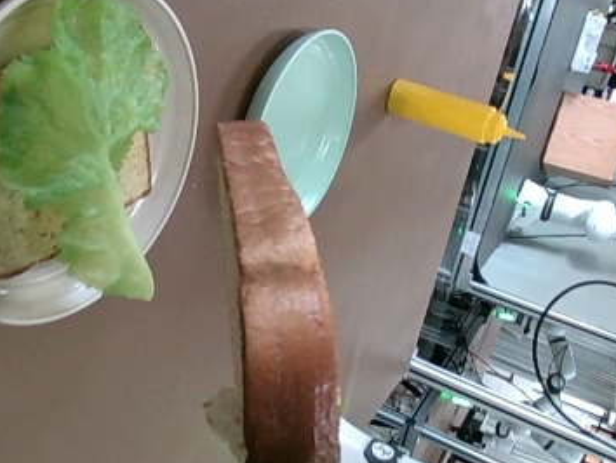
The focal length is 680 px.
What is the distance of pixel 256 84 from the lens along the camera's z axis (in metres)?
0.574

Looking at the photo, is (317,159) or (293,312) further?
(317,159)

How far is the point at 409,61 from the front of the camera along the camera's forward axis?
92.3 cm

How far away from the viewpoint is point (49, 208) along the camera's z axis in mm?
349

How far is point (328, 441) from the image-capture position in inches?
5.34

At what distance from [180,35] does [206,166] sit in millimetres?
141

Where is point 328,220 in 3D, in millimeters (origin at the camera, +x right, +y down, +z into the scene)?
(25, -14, 843)

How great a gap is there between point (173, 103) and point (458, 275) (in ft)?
6.708

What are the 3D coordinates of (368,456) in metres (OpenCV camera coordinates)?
(0.094, 0.350, 1.046)

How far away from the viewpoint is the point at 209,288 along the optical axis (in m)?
0.627

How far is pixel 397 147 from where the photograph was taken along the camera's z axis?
1011 millimetres

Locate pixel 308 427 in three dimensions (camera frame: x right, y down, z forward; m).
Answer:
(0.000, 0.038, 0.132)

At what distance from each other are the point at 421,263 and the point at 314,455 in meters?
1.373

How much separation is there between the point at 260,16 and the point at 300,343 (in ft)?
1.497

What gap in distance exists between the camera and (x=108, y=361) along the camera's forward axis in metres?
0.521

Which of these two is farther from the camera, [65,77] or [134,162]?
[134,162]

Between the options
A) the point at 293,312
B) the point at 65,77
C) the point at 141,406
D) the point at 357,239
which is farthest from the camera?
the point at 357,239

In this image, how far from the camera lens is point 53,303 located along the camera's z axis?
1.345ft

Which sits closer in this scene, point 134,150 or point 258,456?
point 258,456

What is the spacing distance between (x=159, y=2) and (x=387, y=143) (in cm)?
59.4

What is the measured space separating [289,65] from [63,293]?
261mm

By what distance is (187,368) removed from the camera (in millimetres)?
641

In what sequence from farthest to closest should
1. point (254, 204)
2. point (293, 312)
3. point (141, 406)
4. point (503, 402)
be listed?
point (503, 402)
point (141, 406)
point (254, 204)
point (293, 312)
